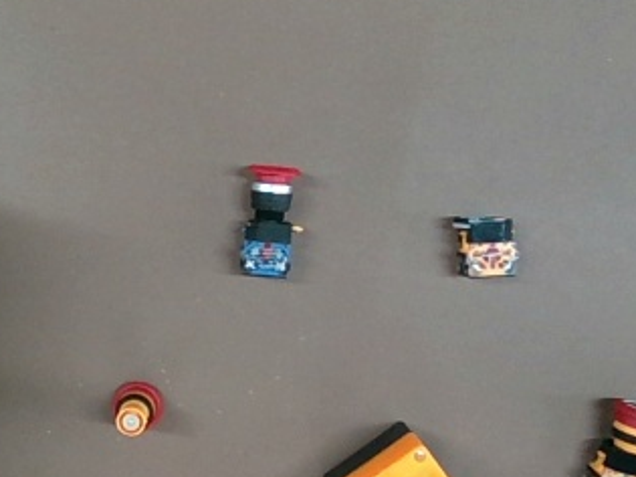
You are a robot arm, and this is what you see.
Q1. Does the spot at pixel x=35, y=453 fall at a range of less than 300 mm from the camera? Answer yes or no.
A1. No

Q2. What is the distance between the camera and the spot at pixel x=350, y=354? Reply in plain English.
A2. About 597 mm from the camera.

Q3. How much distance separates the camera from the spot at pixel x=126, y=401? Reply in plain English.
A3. Roughly 555 mm.

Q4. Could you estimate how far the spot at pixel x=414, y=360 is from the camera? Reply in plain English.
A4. 603 mm, roughly.

